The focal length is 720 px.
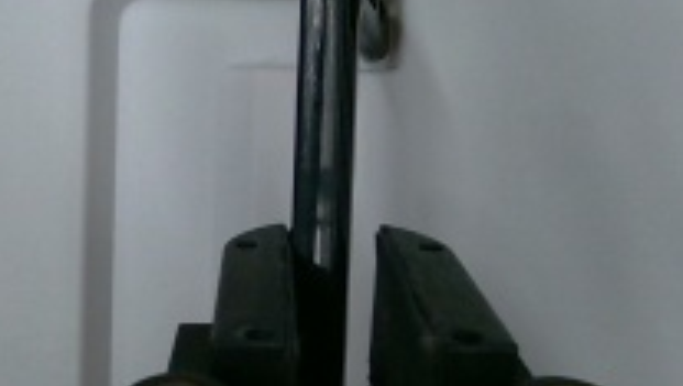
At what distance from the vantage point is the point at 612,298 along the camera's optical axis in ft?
0.48

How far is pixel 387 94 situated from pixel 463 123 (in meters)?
0.01

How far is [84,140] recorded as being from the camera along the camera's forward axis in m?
0.13

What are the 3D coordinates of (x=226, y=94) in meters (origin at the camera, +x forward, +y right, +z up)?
(0.135, -0.022, 0.019)

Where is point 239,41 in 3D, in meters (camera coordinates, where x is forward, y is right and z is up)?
(0.135, -0.020, 0.028)

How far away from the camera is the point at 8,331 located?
0.433 feet

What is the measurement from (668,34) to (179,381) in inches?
4.62

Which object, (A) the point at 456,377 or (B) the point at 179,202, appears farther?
(B) the point at 179,202

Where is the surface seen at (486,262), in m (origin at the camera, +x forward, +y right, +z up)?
(0.142, 0.027, -0.014)

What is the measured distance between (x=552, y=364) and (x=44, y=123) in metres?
0.11

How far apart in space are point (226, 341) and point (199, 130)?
0.07 metres

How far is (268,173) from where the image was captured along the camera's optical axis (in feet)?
0.45

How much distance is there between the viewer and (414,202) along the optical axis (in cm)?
13.9

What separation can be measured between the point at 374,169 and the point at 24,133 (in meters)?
0.07

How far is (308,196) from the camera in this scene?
0.09 meters

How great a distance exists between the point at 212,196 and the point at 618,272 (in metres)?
0.08

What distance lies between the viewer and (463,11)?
0.457ft

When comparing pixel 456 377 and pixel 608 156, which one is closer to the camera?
pixel 456 377

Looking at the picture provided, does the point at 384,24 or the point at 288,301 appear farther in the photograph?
the point at 384,24

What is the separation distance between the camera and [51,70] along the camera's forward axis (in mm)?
131

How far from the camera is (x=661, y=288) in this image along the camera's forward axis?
0.15m
